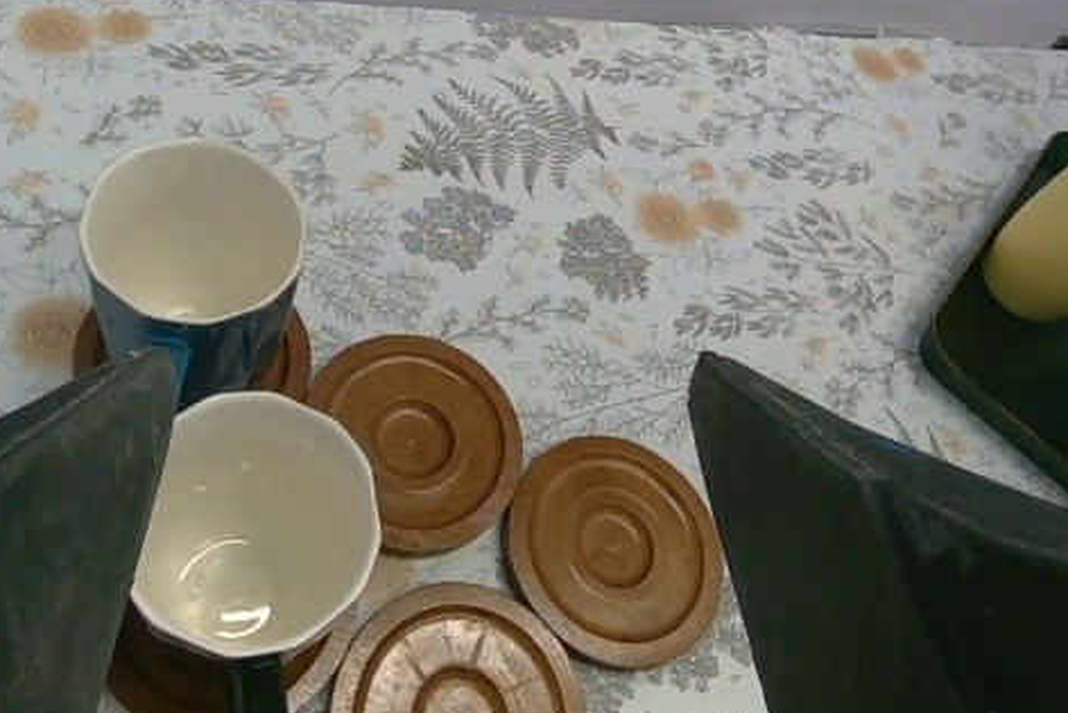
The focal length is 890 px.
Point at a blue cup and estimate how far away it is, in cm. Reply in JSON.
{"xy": [191, 234], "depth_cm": 36.7}
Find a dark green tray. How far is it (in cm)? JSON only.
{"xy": [1019, 372], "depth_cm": 55.7}
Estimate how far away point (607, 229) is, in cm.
54.2
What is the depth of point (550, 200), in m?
0.543
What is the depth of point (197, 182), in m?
0.356
